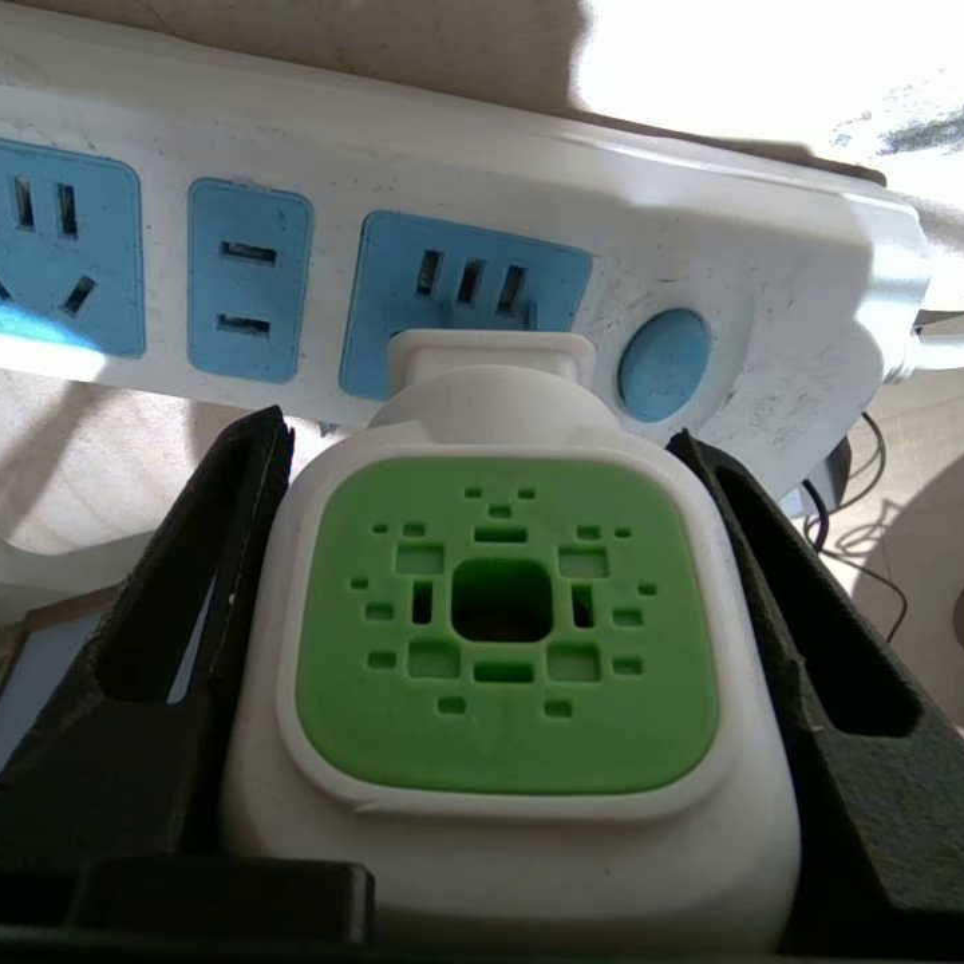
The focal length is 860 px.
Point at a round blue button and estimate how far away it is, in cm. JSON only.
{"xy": [666, 366], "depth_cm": 15.0}
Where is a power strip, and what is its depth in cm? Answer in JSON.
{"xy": [347, 176], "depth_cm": 13.2}
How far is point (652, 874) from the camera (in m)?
0.068
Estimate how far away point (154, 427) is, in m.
0.205
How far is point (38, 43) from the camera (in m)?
0.131
